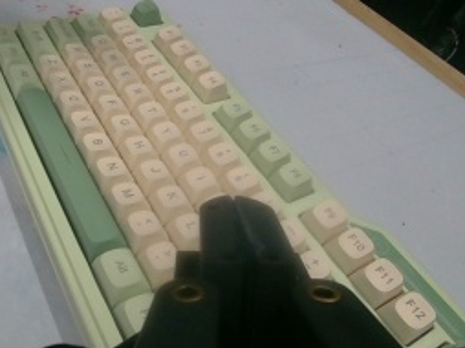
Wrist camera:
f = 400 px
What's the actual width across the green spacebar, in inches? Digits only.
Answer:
0.6
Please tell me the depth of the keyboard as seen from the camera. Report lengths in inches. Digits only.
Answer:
8.4
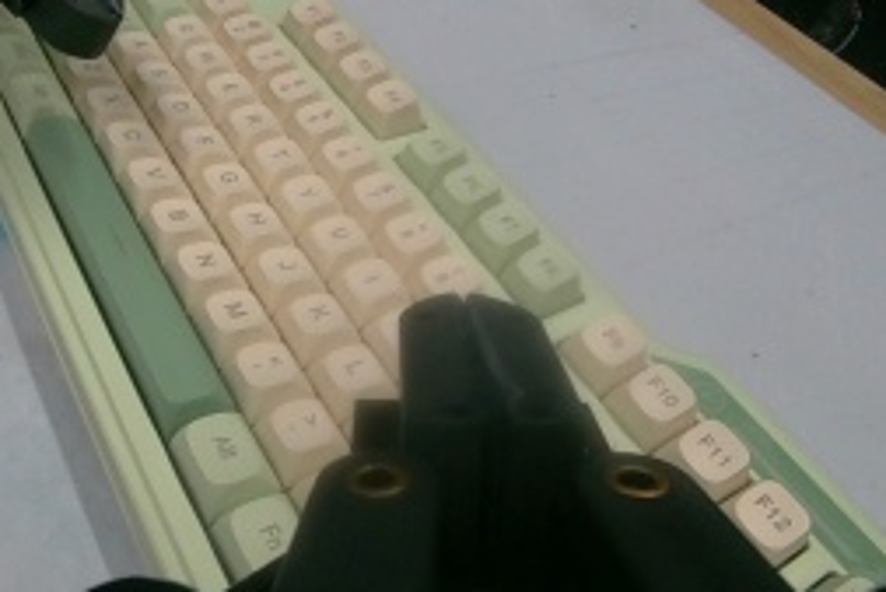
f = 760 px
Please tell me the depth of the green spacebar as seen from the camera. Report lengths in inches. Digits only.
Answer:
7.2
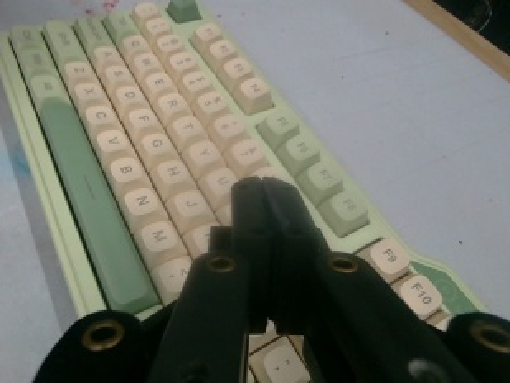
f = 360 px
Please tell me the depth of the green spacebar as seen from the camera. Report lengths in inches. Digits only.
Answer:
5.4
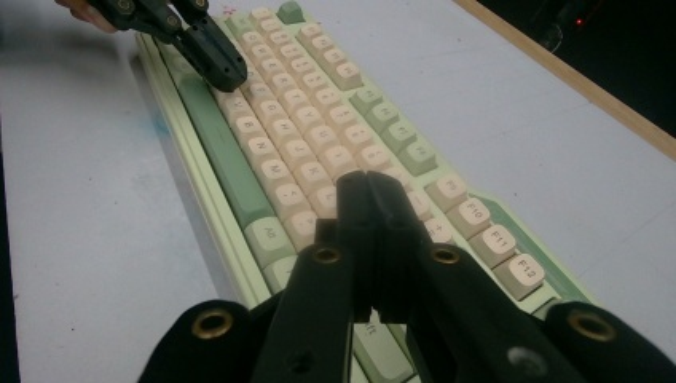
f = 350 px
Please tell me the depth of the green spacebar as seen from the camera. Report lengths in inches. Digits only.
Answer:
6.8
